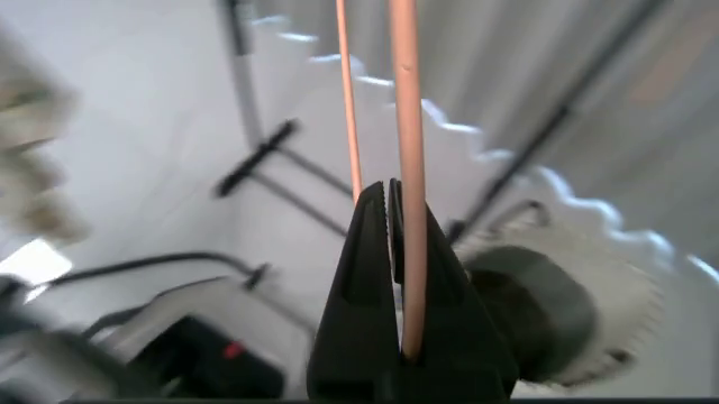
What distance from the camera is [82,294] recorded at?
1015mm

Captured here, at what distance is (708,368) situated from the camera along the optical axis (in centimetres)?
114.3

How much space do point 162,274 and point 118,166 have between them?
0.440 m

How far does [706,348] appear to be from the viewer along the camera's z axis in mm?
1172

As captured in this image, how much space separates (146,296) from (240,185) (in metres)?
0.445

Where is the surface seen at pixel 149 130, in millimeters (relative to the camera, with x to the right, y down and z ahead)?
(-755, -262, 1319)

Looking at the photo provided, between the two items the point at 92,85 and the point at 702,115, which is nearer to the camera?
the point at 702,115

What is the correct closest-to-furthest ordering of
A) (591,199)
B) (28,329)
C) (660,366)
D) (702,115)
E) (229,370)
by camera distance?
(28,329)
(229,370)
(702,115)
(660,366)
(591,199)

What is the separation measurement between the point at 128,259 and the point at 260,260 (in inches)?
15.20

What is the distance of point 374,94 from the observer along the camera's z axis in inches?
60.51

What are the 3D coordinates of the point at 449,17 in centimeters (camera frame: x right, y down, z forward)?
(30.9, -60.9, 118.5)

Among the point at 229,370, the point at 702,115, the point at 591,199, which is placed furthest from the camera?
the point at 591,199

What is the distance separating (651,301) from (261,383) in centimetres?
82.9

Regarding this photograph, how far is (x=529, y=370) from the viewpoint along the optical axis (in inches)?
36.15

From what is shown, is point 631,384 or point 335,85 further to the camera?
point 335,85

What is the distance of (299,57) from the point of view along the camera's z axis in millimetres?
1593

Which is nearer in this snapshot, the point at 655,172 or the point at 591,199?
the point at 655,172

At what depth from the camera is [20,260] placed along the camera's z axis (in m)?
1.036

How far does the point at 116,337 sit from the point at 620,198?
1.569 metres

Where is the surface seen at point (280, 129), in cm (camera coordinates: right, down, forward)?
(-28.3, -27.1, 135.3)

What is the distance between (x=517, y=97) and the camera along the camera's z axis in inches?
46.83

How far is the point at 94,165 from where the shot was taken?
1.218 m

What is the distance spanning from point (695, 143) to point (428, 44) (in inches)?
33.61
